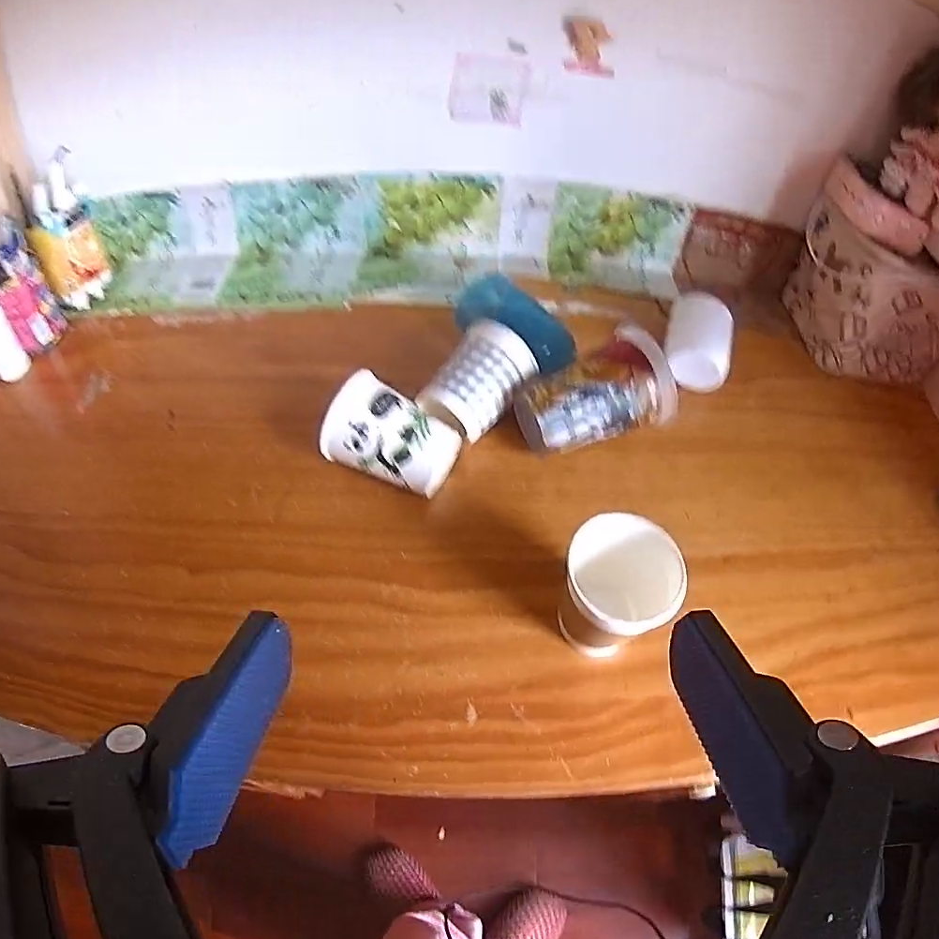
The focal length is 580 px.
In the camera's view, which way would the brown-sleeved white paper cup at 626,569 need to slide to line up with the small white cup at 377,434: left or right?
left
After rotating the image 180 degrees, does the brown-sleeved white paper cup at 626,569 appear to the left of the small white cup at 377,434?
yes
If you push the patterned bag at 871,311 toward the centre of the photo, on which side of it are you, right or left?
right
After mirroring the image top-to-bottom, is the patterned bag at 871,311 on the right or left side?
right
